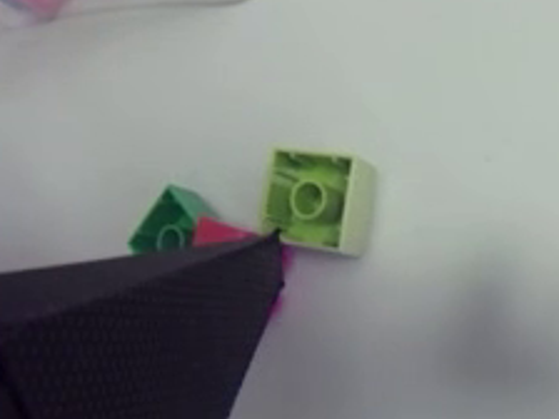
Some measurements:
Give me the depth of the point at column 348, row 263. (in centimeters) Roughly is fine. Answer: 20 cm
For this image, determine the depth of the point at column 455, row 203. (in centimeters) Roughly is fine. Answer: 18 cm
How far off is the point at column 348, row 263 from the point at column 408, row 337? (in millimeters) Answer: 34 mm
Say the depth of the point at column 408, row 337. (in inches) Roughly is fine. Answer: 7 in
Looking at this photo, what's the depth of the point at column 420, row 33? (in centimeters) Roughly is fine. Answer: 20 cm
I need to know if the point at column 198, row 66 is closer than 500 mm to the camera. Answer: yes
